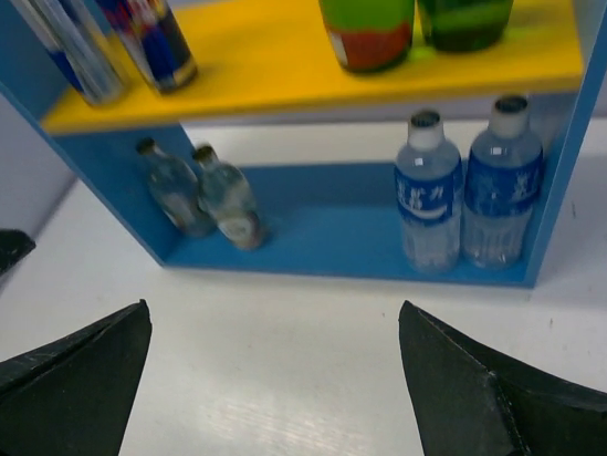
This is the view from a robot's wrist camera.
Could you estimate how far the silver can located at (x=63, y=24) is from the camera in inches? A rough figure will do.
=> 15
Could you estimate how far the green bottle located at (x=457, y=24) is from the camera in inches? A rough figure will do.
=> 12
Could you estimate how far the yellow top board located at (x=262, y=52) is from the camera in inches? A rough figure will do.
=> 16
How far must I translate sideways so my jaws align with the silver can located at (x=63, y=24) in inches? A rough figure will do.
=> left by 7
